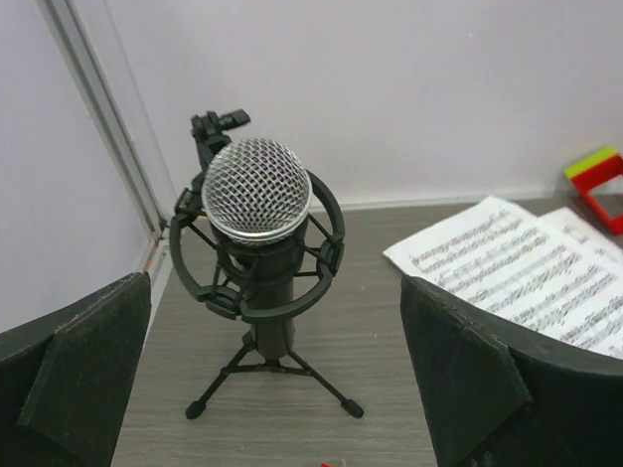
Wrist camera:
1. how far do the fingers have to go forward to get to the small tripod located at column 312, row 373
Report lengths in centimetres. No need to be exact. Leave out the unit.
9
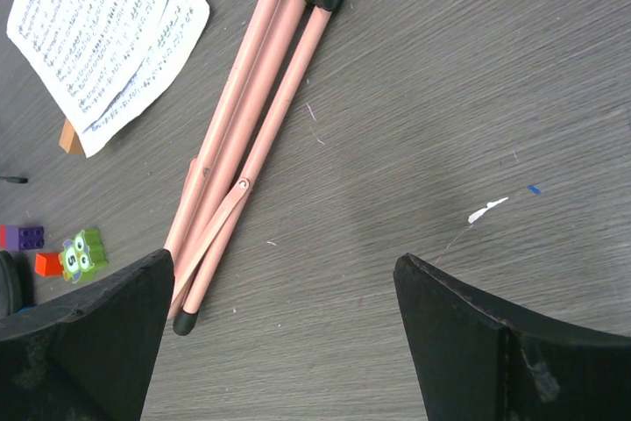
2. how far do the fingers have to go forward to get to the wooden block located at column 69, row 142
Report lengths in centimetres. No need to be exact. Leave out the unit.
27
